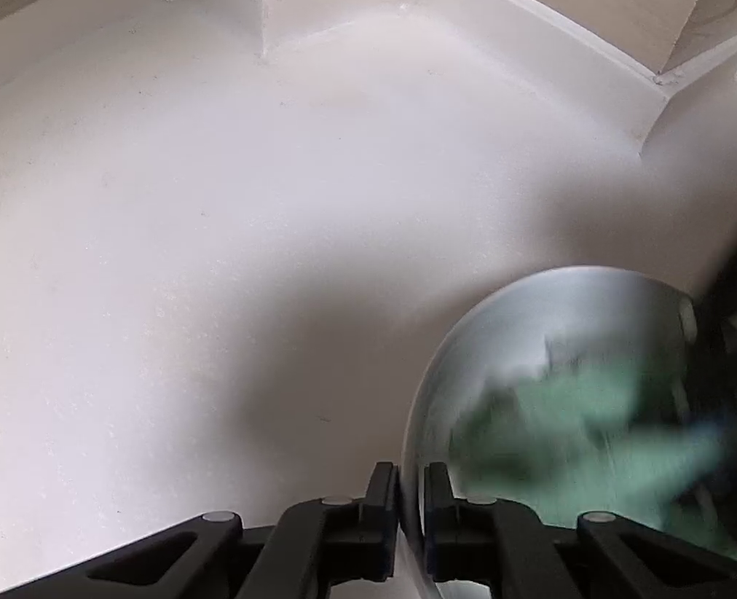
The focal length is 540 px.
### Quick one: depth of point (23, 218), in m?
Point (23, 218) sits about 0.273 m away.

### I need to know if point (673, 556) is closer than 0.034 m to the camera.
No

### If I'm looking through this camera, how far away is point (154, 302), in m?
Close to 0.248 m.

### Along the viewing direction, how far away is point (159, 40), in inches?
Point (159, 40) sits about 15.1 in away.

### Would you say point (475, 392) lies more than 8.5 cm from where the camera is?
Yes

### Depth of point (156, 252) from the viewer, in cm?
The camera is 26.5 cm from point (156, 252).

